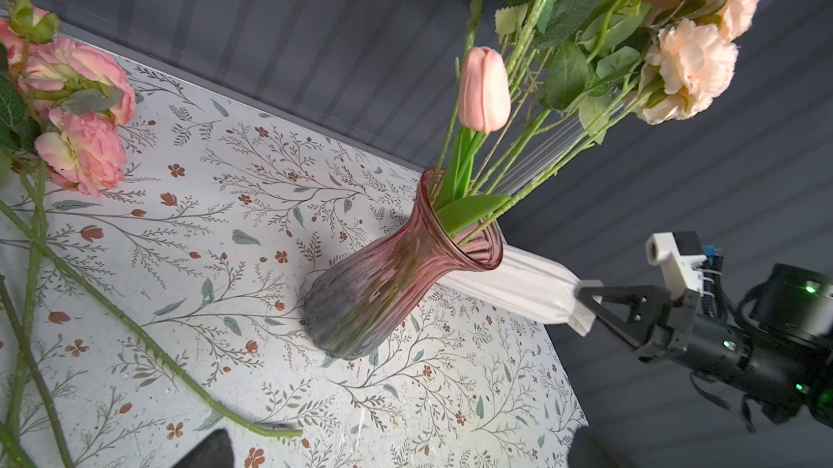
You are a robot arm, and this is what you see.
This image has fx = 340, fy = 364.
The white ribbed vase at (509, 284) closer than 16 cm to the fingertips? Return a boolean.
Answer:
false
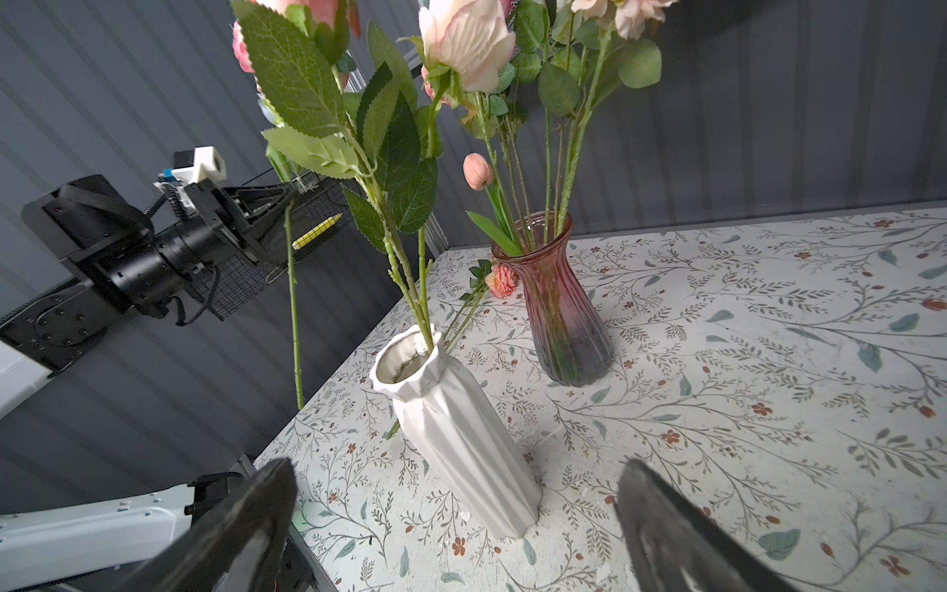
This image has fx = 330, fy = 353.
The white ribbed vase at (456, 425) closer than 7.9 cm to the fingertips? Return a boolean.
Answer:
false
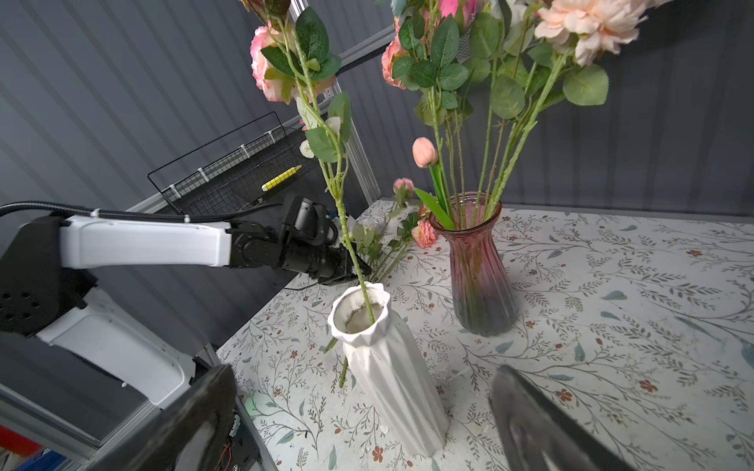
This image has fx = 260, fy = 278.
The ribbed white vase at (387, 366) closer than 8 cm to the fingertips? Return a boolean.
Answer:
false
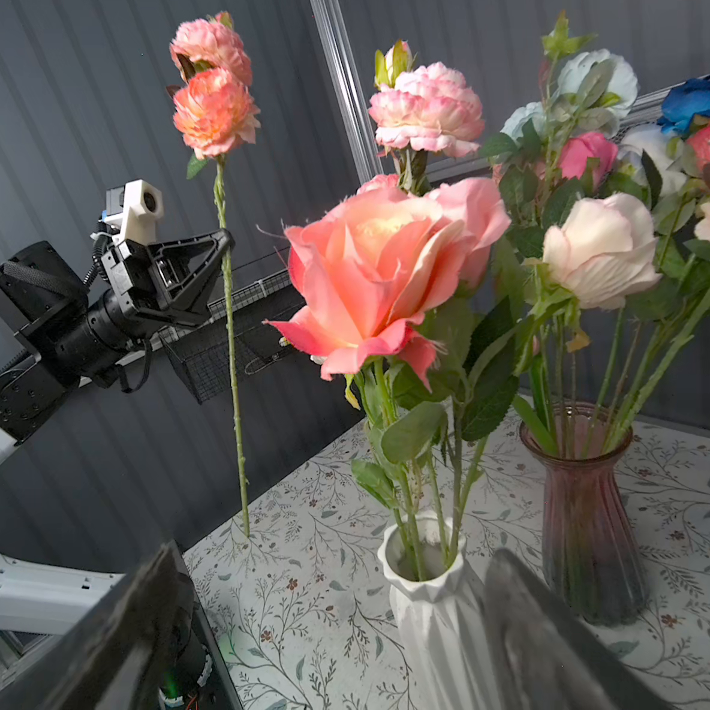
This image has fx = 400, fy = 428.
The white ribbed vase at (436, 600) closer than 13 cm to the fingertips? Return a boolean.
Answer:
false
